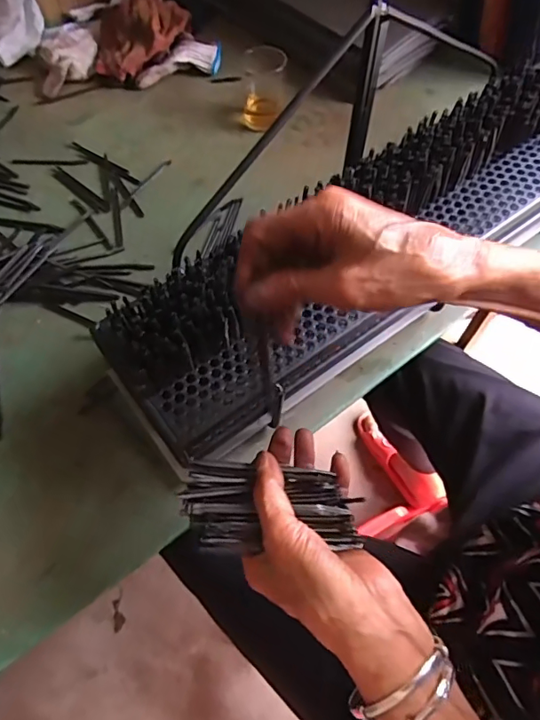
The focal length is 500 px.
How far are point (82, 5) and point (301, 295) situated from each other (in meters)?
0.796

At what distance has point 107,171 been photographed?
0.641m

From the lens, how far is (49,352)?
510mm

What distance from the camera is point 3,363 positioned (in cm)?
50.0

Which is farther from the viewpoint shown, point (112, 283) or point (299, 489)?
point (112, 283)

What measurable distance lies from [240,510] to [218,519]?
15 mm

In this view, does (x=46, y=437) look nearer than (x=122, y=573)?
No

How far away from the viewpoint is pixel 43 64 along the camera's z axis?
0.727m

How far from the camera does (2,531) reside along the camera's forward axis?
41.4cm

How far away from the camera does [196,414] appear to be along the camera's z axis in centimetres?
38.7

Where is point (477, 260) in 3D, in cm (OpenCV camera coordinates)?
(11.4, -5.5, 29.0)

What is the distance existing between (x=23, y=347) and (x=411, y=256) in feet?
1.358

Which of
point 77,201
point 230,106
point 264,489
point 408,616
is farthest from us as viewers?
point 230,106

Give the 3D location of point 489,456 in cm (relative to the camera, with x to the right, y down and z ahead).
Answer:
(22.0, 9.9, 52.5)

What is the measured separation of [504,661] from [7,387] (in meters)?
0.480

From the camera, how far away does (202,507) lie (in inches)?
12.72

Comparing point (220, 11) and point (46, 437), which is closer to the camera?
point (46, 437)

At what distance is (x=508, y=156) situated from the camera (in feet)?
1.696

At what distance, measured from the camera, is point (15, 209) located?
60.9cm

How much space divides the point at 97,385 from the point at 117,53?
527 millimetres

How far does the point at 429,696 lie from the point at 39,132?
0.773 metres

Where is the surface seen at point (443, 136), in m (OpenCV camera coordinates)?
(0.159, -0.207, 0.480)

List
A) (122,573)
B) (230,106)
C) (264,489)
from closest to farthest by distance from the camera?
(264,489), (122,573), (230,106)
